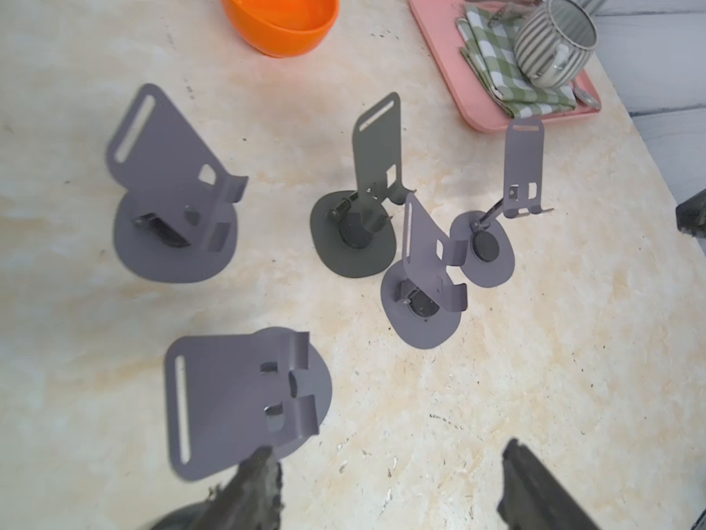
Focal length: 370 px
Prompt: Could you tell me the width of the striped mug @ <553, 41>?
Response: About 3.7in across.

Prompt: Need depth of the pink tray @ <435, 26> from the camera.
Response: Approximately 19.5in.

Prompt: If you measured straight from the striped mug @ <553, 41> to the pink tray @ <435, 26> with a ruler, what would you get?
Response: approx 5.9in

